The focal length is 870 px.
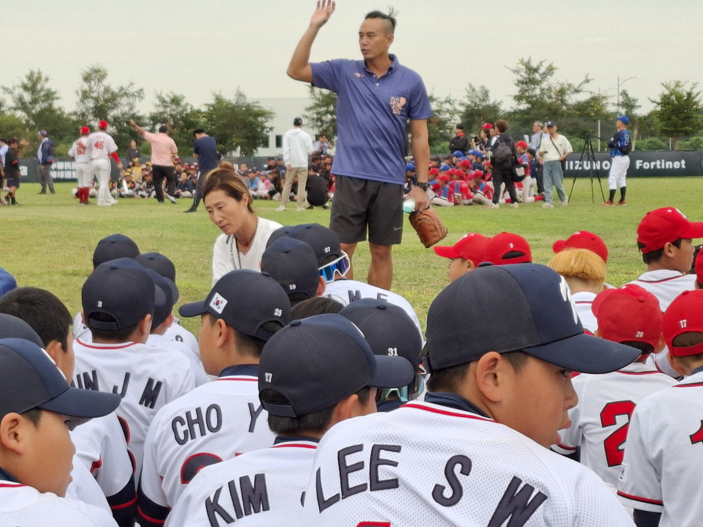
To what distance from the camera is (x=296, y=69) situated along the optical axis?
22.4 ft

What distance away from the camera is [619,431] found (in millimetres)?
3337

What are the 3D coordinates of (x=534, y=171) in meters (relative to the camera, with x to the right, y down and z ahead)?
(5.00, -2.52, 23.77)

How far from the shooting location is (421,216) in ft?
24.0

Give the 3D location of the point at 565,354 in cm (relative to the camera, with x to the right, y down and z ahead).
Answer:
(44, 19, 179)

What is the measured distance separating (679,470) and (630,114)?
60707 mm

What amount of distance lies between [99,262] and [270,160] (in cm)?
2243

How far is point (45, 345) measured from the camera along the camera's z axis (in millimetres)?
3392

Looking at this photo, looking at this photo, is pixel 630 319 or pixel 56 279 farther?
pixel 56 279

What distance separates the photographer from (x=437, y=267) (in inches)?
379

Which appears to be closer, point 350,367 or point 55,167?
point 350,367

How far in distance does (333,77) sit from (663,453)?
4940 mm

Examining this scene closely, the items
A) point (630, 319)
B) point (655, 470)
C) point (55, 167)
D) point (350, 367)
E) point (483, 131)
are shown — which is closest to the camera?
point (350, 367)

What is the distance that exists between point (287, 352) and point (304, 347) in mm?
47

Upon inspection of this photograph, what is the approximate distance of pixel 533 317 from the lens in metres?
1.78

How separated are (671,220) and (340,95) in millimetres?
2996

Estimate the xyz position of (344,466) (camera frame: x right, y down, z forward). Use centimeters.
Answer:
(-1, 41, 175)

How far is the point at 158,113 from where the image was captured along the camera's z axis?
5849 cm

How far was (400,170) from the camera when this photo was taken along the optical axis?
7.10m

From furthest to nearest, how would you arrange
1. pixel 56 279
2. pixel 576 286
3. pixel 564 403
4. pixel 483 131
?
pixel 483 131, pixel 56 279, pixel 576 286, pixel 564 403

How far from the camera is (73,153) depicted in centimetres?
2175

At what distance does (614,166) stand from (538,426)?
18.4 m
